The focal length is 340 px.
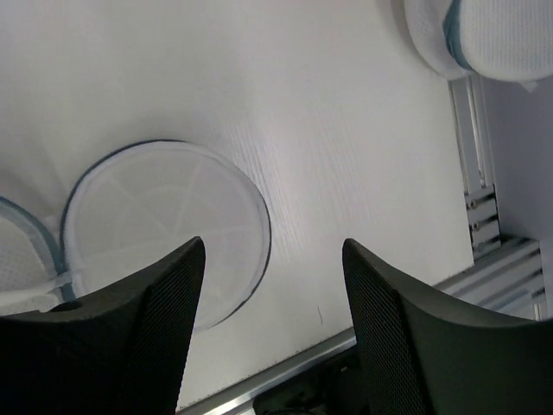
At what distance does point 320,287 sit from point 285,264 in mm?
47

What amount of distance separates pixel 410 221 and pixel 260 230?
170mm

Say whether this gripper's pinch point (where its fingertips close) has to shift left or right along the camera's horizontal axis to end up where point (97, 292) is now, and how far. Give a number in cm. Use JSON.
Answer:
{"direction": "left", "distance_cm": 4.5}

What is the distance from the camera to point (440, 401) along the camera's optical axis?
2.61 inches

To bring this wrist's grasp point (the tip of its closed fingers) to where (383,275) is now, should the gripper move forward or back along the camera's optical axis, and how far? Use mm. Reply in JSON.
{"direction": "back", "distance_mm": 48}

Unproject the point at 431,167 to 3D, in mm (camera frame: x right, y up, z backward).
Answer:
(167, 43, -367)

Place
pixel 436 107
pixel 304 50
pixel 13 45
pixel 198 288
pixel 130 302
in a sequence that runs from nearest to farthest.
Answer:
pixel 130 302 < pixel 198 288 < pixel 13 45 < pixel 304 50 < pixel 436 107

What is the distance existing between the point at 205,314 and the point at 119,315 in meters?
0.248

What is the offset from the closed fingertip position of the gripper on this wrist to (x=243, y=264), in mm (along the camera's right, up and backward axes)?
(-29, -35, -162)

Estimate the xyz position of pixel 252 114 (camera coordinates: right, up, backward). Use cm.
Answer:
(-2.2, 8.1, -29.5)

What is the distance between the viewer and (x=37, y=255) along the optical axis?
25.6cm

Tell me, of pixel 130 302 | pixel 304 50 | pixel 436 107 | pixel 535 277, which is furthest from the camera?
pixel 535 277

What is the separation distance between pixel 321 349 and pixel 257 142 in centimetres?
22.0

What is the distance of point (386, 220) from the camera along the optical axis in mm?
357

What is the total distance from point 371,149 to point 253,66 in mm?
140

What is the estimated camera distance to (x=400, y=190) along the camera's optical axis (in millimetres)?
357

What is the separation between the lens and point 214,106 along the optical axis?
0.283 metres

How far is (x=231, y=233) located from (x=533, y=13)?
1.035 feet

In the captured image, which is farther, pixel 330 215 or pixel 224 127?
pixel 330 215

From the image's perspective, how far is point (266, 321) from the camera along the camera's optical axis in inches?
12.87

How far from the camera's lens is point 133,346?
0.078 metres

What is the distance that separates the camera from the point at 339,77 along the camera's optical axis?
31.7 cm

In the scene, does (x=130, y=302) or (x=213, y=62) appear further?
(x=213, y=62)

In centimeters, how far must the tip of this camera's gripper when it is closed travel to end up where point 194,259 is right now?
3.4

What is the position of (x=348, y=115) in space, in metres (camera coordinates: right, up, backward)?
(0.068, 0.088, -0.325)

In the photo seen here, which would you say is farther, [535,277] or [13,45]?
[535,277]

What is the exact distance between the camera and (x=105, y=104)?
25.7 centimetres
